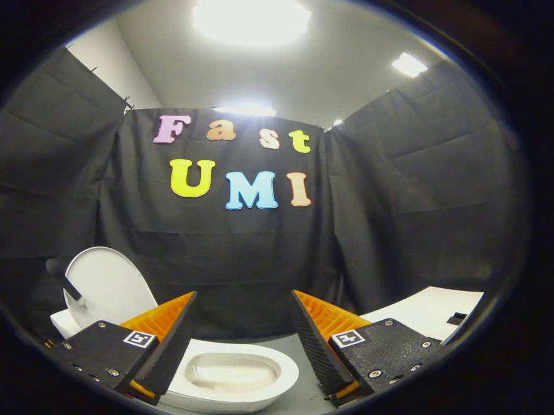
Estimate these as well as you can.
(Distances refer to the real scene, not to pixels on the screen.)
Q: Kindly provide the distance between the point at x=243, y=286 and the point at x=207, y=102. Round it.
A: about 371 cm
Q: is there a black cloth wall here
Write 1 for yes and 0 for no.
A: 1
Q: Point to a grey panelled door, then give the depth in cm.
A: I can't answer that: there isn't a grey panelled door in the photo.
